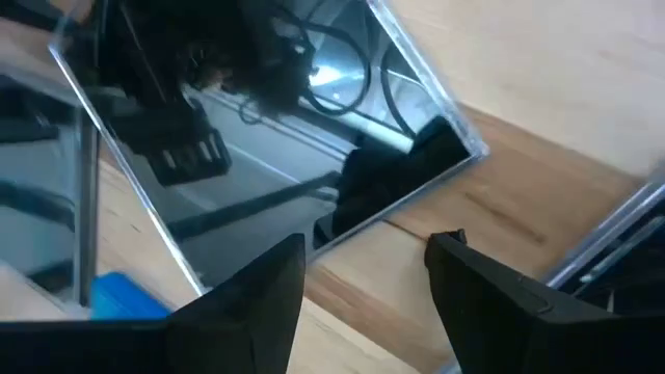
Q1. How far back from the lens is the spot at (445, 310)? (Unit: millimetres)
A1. 93

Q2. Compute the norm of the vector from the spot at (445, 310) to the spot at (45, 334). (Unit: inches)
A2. 3.4

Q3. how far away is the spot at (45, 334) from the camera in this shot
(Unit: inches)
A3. 1.3

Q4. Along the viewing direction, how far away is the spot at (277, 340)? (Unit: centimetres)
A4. 7.4

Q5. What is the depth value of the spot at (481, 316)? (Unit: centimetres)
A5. 7.4

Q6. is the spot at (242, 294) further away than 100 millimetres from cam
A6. no

